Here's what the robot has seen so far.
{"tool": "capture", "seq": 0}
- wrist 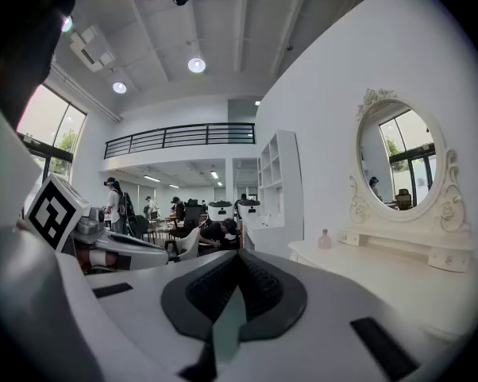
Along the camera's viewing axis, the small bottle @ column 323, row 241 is 55.4 centimetres out.
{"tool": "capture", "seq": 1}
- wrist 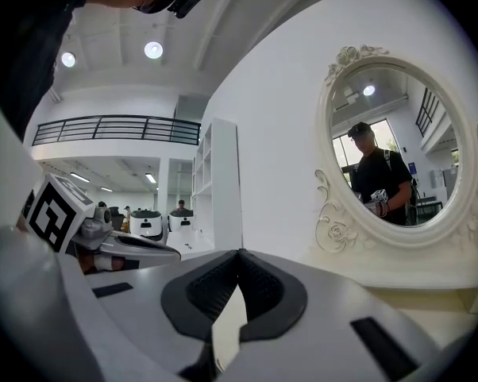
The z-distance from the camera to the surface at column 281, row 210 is 60.7 centimetres.
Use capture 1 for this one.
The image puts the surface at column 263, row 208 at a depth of 73.5 centimetres.
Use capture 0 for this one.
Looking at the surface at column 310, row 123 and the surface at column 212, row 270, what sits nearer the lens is the surface at column 212, row 270.
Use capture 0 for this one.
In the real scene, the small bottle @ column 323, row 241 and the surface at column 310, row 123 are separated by 110.7 centimetres, point to point.
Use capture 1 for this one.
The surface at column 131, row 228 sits 140.7 centimetres from the camera.
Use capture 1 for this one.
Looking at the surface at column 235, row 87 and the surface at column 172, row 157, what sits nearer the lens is the surface at column 235, row 87.
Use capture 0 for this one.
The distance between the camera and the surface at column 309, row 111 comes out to 100.4 centimetres.
